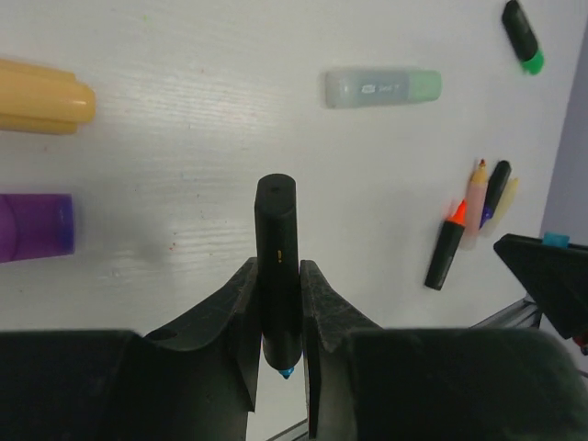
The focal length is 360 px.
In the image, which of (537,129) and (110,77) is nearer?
(110,77)

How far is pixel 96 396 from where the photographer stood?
31 millimetres

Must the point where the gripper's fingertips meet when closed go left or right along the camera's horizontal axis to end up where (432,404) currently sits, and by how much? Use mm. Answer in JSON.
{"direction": "right", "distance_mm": 17}

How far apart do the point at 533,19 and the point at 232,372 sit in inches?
20.99

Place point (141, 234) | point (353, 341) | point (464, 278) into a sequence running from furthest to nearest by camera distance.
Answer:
1. point (464, 278)
2. point (141, 234)
3. point (353, 341)

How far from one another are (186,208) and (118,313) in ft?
0.202

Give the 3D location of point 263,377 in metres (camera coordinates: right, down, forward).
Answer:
(-0.023, 0.106, 0.250)

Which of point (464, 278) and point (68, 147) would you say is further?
point (464, 278)

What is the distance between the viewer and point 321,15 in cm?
21.9

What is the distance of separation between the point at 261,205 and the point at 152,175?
0.096 meters

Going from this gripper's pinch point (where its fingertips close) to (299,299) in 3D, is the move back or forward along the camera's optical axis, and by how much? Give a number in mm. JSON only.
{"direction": "back", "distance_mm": 29}

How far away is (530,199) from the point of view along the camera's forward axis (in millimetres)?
548

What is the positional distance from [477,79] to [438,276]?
20.5cm

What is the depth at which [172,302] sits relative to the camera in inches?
7.61

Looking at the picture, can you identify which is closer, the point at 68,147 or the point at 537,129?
the point at 68,147

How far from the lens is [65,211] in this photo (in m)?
0.141

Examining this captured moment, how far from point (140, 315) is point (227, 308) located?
0.114 m

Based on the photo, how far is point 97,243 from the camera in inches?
6.41

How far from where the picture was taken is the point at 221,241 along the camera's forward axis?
206 mm

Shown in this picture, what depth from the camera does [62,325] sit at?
0.160 meters

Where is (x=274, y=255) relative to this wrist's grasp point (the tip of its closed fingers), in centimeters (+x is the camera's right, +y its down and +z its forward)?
(-0.1, -0.7, -4.3)

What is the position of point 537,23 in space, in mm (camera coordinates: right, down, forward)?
(295, -247, 435)

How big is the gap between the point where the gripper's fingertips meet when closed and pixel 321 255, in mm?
116

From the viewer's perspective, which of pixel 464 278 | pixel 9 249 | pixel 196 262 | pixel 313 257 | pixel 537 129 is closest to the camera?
pixel 9 249

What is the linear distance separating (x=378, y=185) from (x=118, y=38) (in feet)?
0.671

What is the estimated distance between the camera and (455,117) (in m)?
0.349

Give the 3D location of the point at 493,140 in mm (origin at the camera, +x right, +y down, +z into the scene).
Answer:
(232, -101, 419)
